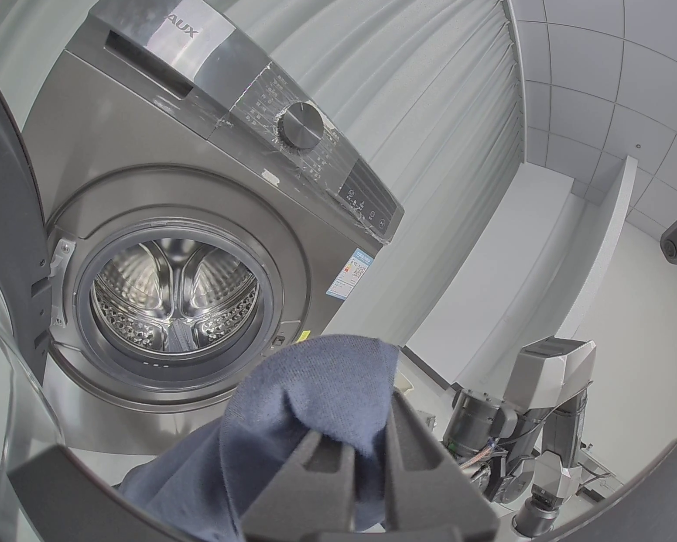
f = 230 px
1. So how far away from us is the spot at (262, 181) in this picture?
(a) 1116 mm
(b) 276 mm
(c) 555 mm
(b) 276 mm
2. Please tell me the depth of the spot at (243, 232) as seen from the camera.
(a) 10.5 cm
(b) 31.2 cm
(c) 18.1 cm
(b) 31.2 cm
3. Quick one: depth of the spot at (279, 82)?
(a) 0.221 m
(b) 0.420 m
(a) 0.221 m
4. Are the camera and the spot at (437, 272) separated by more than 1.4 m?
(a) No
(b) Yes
(b) Yes
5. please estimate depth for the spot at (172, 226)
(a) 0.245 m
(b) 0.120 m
(a) 0.245 m
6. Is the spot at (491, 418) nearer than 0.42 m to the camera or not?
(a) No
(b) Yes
(b) Yes
